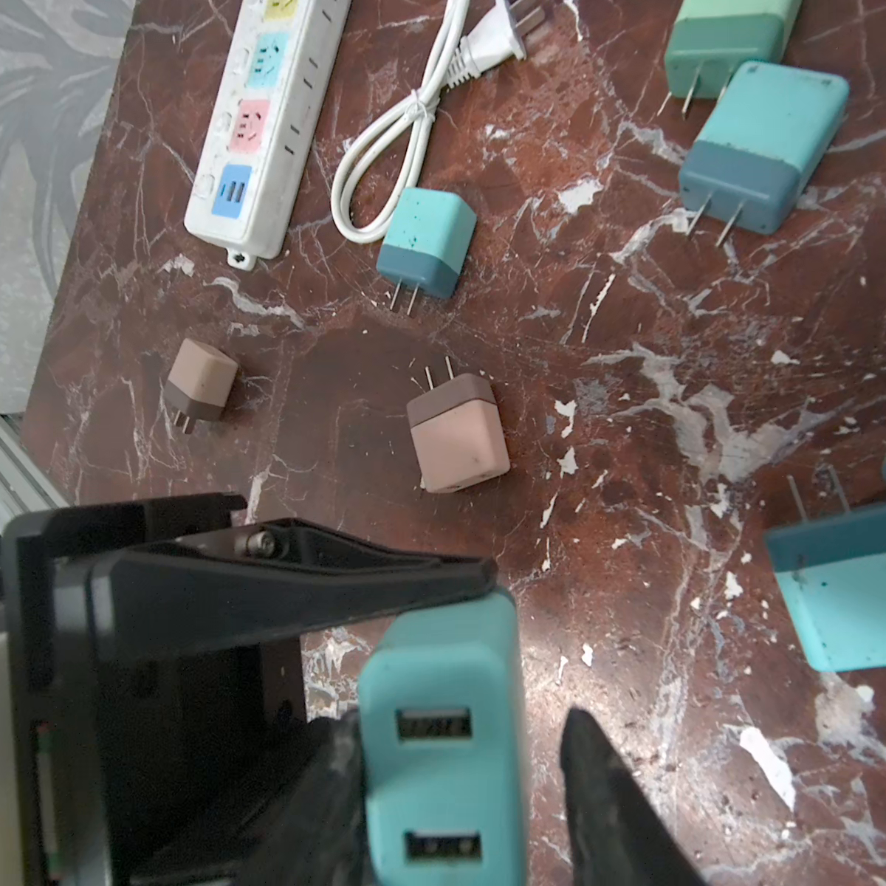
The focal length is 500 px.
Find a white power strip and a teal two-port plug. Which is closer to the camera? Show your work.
White power strip: at (289, 32), depth ~ 32.8 cm
Teal two-port plug: at (441, 678), depth ~ 8.1 cm
Compare the depths: 8.1 < 32.8
Answer: teal two-port plug
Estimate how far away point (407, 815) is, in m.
0.082
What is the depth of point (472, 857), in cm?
8.1
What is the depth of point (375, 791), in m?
0.083
